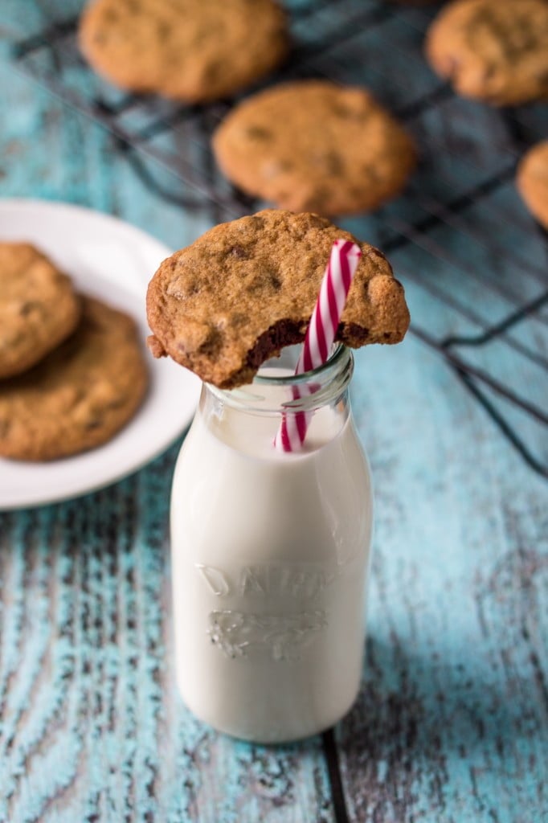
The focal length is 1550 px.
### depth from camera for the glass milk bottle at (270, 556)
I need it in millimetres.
About 519 mm

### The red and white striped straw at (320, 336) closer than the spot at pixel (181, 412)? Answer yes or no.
Yes

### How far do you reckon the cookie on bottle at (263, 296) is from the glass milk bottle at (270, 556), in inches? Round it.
About 4 in

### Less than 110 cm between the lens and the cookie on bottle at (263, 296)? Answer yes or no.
Yes

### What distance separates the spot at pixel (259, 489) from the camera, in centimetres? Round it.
About 51 cm

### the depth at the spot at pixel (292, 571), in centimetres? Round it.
About 52 cm

